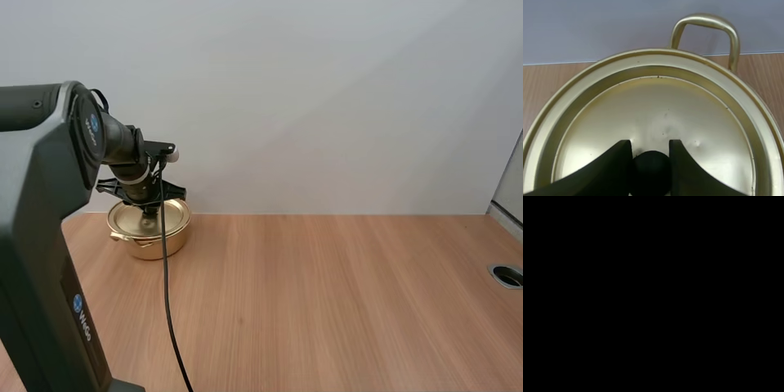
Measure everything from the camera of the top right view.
- camera distance difference point (528, 8) vs point (544, 171): 0.03 m
- d(the lid near (659, 102), point (571, 135)): 0.07 m
- distance from camera to the lid near (659, 102): 0.15 m
- camera range to point (553, 144): 0.15 m
- point (698, 134) depth value: 0.14 m
- point (571, 135) z distance from camera: 0.15 m
- dist point (698, 134) to point (553, 144): 0.10 m
